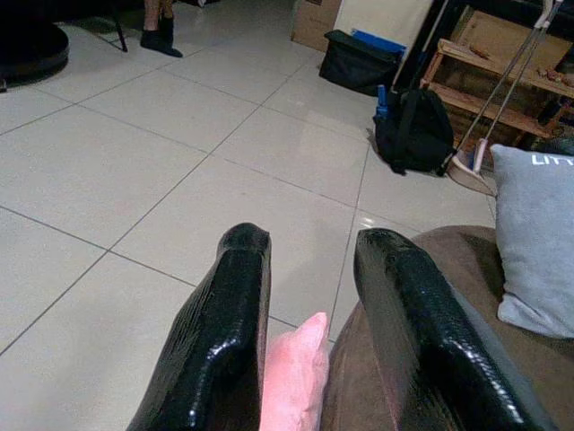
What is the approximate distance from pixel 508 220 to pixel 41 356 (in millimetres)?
777

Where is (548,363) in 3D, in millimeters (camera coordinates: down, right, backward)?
(152, 263, -370)

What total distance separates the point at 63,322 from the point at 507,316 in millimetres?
752

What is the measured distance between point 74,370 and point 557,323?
726mm

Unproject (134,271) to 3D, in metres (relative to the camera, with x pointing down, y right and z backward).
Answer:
(0.136, -0.350, -0.836)

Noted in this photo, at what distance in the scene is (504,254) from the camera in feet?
1.407

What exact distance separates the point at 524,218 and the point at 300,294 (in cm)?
56.5

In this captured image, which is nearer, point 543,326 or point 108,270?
point 543,326

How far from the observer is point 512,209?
1.423ft

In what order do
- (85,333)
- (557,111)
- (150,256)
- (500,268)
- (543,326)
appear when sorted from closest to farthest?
(543,326) → (500,268) → (85,333) → (150,256) → (557,111)

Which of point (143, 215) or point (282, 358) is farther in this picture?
point (143, 215)

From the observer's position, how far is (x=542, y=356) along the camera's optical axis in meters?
0.375

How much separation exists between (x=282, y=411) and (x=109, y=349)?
1.611 feet

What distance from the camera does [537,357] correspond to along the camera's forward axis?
37.2 centimetres

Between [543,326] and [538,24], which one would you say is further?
[538,24]

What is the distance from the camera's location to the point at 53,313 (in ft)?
2.356

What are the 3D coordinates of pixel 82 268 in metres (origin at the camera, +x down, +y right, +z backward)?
(0.126, -0.458, -0.811)

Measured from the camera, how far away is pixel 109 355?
0.681 metres

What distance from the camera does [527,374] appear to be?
1.162ft

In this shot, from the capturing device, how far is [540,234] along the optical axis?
398 mm

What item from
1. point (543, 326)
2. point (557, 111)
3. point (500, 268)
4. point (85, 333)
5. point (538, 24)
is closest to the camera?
point (543, 326)

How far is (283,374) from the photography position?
0.364m
